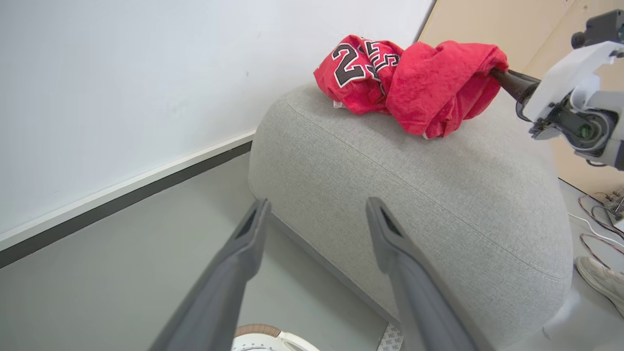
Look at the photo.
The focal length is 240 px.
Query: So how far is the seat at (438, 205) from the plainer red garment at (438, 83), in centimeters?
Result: 16.4 cm
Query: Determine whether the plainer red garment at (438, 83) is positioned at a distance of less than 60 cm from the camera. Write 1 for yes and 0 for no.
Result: 1
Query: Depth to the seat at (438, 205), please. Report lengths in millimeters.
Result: 321 mm
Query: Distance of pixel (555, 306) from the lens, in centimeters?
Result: 29.1 cm
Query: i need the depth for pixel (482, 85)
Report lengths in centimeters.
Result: 33.9 cm
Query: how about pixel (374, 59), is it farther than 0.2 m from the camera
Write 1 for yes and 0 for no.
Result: 1
